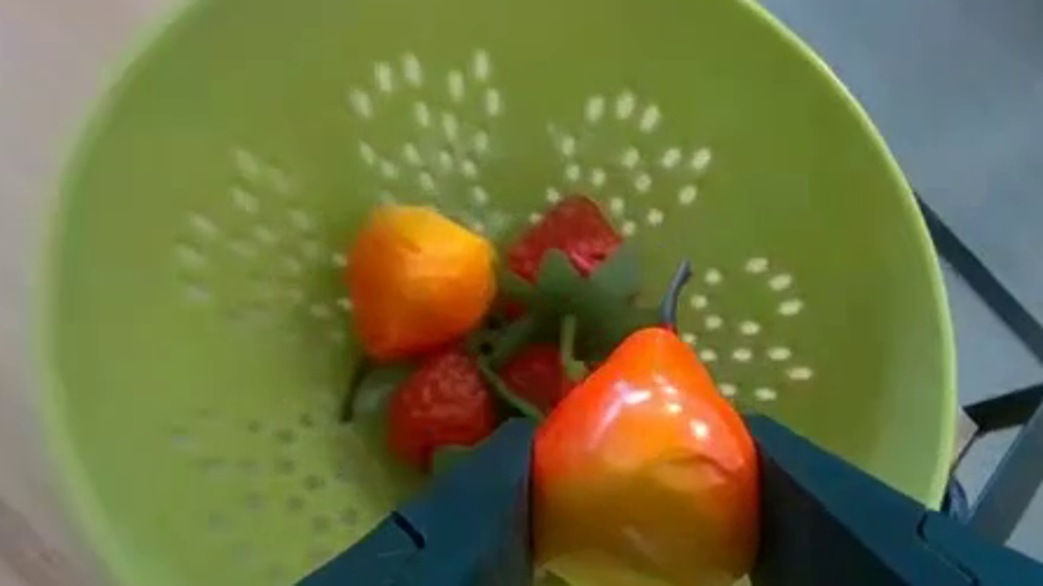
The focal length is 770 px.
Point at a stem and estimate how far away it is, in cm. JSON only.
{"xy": [685, 270], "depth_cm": 18.0}
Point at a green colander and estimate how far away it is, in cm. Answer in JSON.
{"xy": [476, 62], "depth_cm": 16.8}
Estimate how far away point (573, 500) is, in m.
0.091
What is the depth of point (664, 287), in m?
0.183
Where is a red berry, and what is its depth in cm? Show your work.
Location: (439, 413)
Edge pixels: (388, 434), (485, 383)
Apparent size = √((485 - 388)² + (434 - 383)²) = 110 px
Physical size ≈ 2.2 cm
Distance from the camera = focal length · physical size / apparent size = 770 · 2.2 / 110 = 15.4 cm
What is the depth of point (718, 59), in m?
0.163
